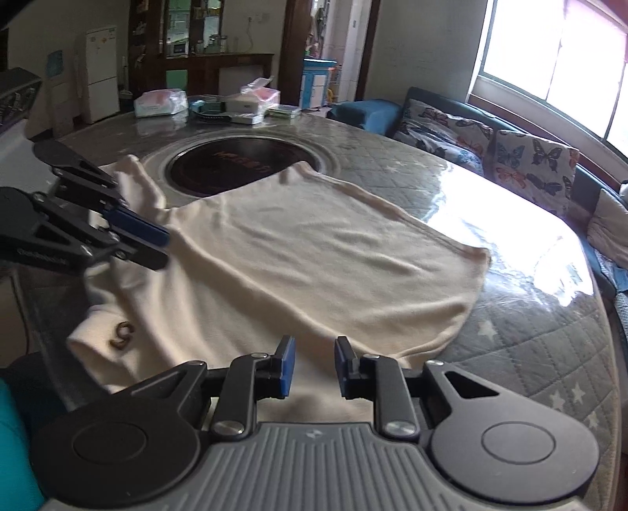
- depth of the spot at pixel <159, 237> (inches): 8.4
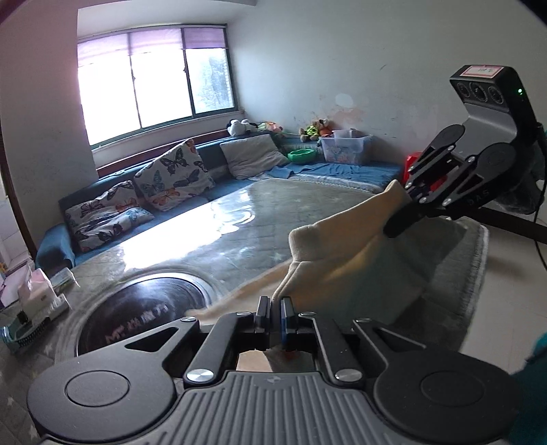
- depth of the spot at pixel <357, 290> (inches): 7.5
